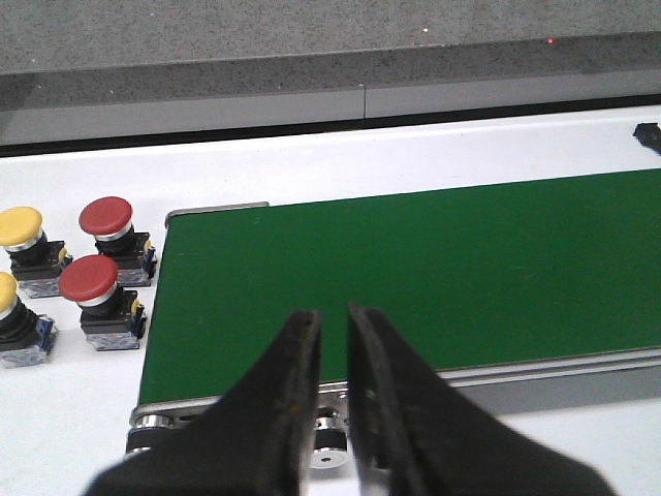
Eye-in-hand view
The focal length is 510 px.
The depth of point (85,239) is 18 inches.
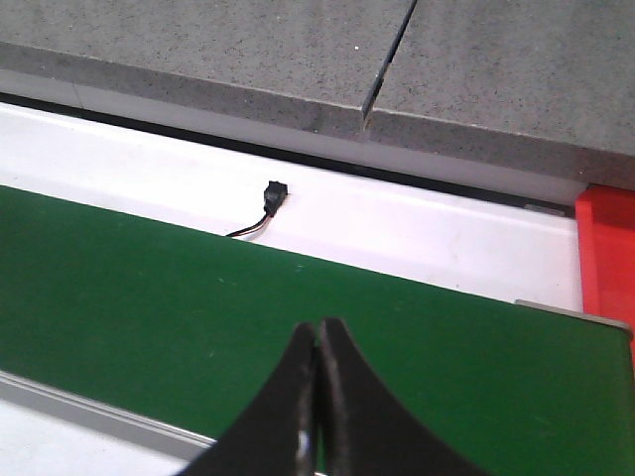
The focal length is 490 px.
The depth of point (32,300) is 14 inches.
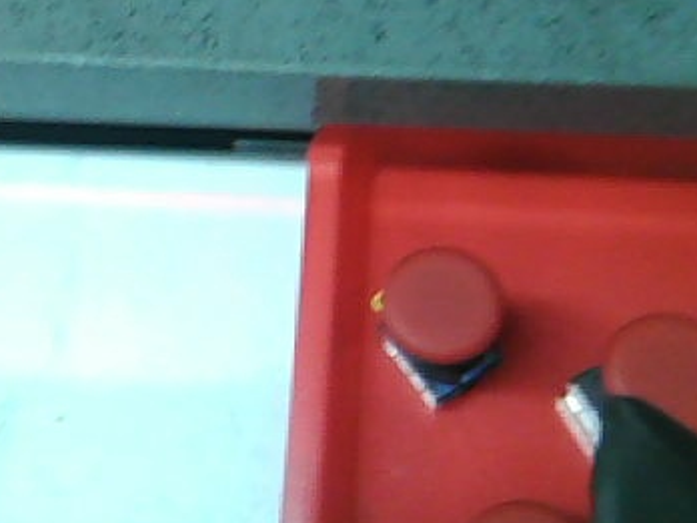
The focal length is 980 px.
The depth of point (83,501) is 15 inches.
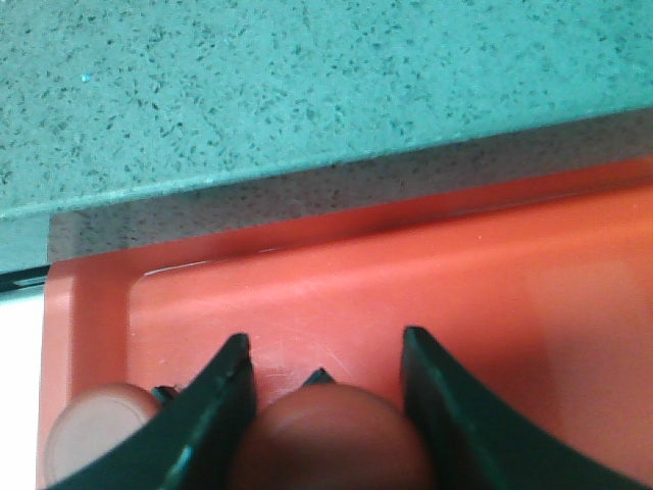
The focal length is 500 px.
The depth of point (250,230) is 8 inches.
